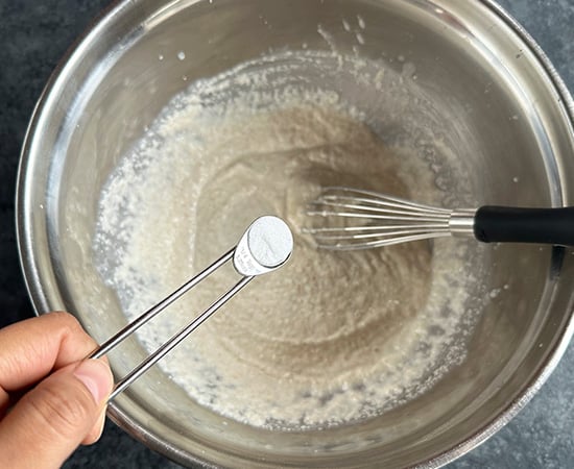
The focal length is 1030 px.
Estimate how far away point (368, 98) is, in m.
0.366
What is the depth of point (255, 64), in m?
0.361
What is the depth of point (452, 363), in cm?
33.6
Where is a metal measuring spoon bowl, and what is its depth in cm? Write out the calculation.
Location: (263, 247)
Edge pixels: (238, 272), (286, 223)
Apparent size = √((286 - 238)² + (272 - 223)²) = 69 px
Actual size ≈ 2.1 cm
Distance from the camera = focal length × actual size / apparent size = 1030 × 2.1 / 69 = 31.3 cm
